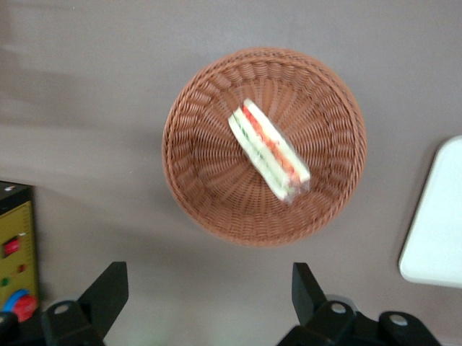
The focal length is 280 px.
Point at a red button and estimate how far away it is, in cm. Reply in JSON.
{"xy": [22, 267], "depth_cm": 48.2}
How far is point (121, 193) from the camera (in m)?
0.486
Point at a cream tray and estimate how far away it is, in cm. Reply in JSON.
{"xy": [437, 215], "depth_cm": 48.0}
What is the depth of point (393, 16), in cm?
39.4
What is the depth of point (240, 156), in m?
0.445
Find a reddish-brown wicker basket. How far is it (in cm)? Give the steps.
Pixel: (188, 188)
Edges: (192, 218), (335, 75)
Span in pixels = √((335 - 192)² + (218 - 75)²) = 202 px
True span ≈ 28.8 cm
Depth = focal length × true span / span in pixels = 280 × 28.8 / 202 = 39.9 cm
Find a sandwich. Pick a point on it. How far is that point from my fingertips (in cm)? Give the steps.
Where the fingertips would meet: at (212, 266), depth ≈ 16.3 cm
Sandwich: at (268, 149), depth ≈ 35.9 cm
Forward = object depth - fingertip depth = 35.9 - 16.3 = 19.6 cm
Right of the fingertips ≈ 5.8 cm
Down from the fingertips ≈ -8.7 cm
Total distance = √(forward² + right² + down²) = √(19.6² + 5.8² + (-8.7)²) = 22.2 cm
